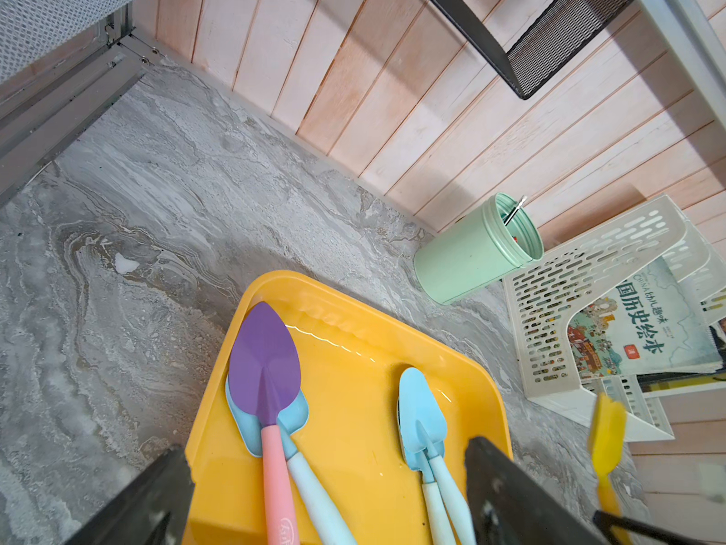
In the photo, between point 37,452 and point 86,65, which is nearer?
point 37,452

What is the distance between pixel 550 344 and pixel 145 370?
0.60 metres

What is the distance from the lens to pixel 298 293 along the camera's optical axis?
311 millimetres

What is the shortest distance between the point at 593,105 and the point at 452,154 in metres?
0.19

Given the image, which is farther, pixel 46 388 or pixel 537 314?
pixel 537 314

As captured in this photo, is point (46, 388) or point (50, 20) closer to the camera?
point (50, 20)

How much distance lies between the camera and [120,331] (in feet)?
0.81

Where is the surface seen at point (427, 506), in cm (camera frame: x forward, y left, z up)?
(34.0, -6.8, -23.9)

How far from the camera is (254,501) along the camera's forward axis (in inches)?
9.92

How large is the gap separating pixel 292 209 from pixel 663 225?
54.2 cm

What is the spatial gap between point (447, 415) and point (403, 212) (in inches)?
13.05

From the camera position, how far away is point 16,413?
0.619ft

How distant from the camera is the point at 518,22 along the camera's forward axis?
40.0cm

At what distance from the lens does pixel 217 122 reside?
417 mm

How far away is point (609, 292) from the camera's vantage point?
0.57 metres

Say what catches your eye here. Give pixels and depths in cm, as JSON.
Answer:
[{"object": "purple shovel", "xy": [264, 364], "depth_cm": 28.3}]

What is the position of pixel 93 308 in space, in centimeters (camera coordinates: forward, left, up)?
(24.1, 23.8, -2.9)

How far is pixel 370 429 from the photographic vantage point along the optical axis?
350 mm
